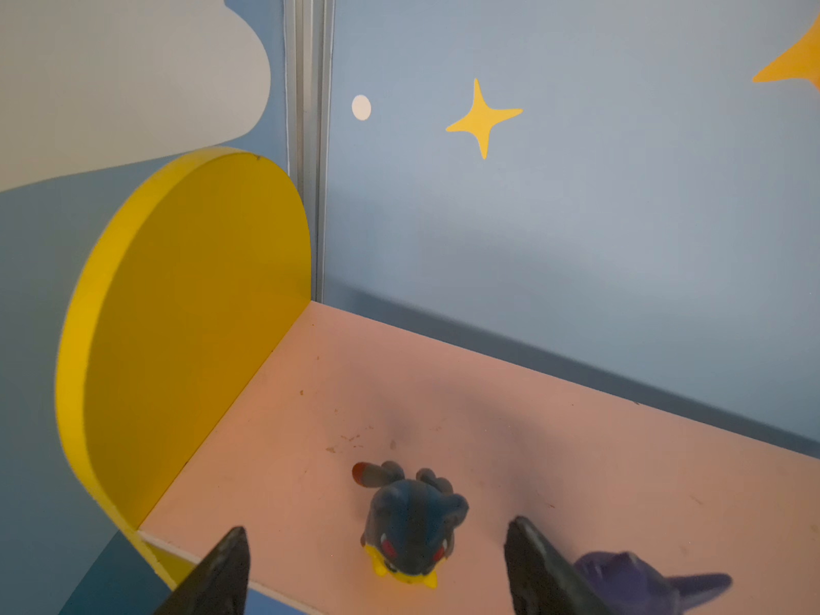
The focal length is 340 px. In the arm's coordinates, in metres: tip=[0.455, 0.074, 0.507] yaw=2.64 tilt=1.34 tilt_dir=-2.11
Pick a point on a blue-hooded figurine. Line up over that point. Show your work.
Blue-hooded figurine: at (414, 524)
Where the gripper would land: below the picture
Error right in the picture ≈ 0.021 m
Error up in the picture ≈ 0.017 m
Picture right, in the arm's axes = (cos(yaw), sin(yaw)) = (cos(2.64), sin(2.64)) = (-0.877, 0.481)
Picture up, in the arm's axes = (-sin(yaw), cos(yaw)) = (-0.481, -0.877)
Move = error right × picture right + error up × picture up = 0.021 × (-0.877, 0.481) + 0.017 × (-0.481, -0.877) = (-0.027, -0.005) m
New position = tip + move = (0.455, 0.074) + (-0.027, -0.005) = (0.428, 0.069) m
Distance to move = √((-0.027)² + (-0.005)²) = 0.027 m
Lined up before the move (within 0.02 m)? 0.027 ≥ 0.02, so no
